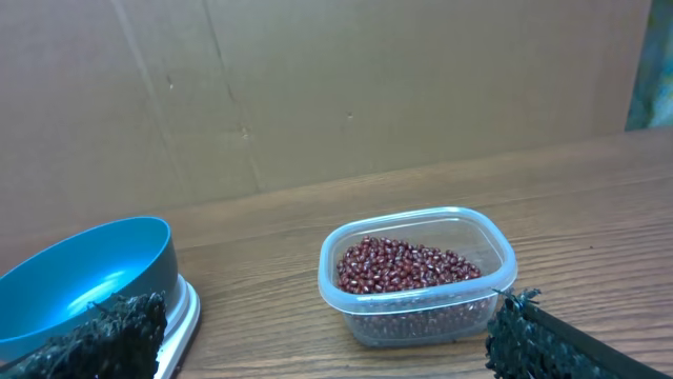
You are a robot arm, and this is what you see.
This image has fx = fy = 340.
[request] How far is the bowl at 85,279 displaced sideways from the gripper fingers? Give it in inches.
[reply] The lateral offset of the bowl at 85,279 from the gripper fingertips is 10.9 in left.
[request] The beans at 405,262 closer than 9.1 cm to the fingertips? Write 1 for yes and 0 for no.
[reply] 0
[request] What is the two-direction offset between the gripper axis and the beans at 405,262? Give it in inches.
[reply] The sideways and vertical offset from the gripper's axis to the beans at 405,262 is 2.5 in right and 4.6 in down.
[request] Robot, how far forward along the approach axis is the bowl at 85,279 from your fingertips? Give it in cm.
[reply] Looking down the gripper's axis, the fingertips are behind the bowl at 85,279 by 22.6 cm.
